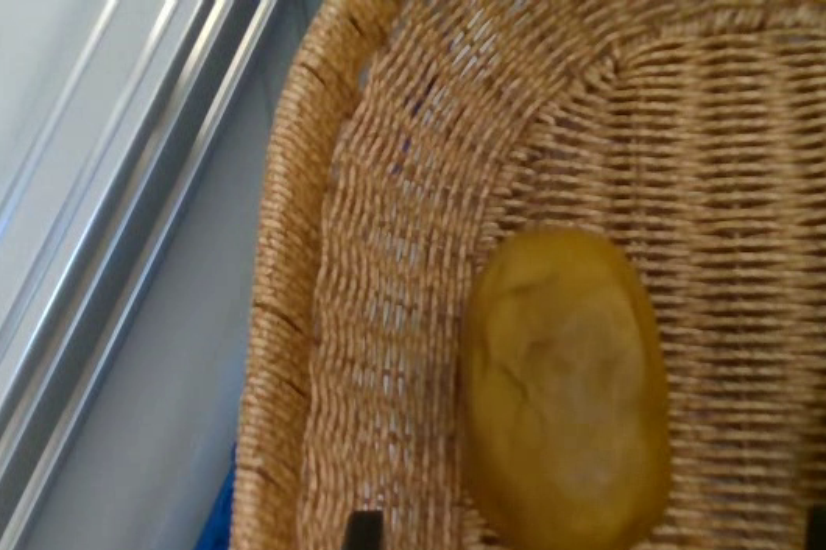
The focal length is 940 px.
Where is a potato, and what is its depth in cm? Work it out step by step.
Location: (564, 390)
Endpoints: (460, 406), (667, 395)
Apparent size = √((667 - 460)² + (406 - 395)²) = 207 px
Physical size ≈ 5.3 cm
Distance from the camera = focal length · physical size / apparent size = 940 · 5.3 / 207 = 24.1 cm
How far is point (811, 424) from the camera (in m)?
0.267
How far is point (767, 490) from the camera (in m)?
0.265
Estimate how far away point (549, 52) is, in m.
0.315
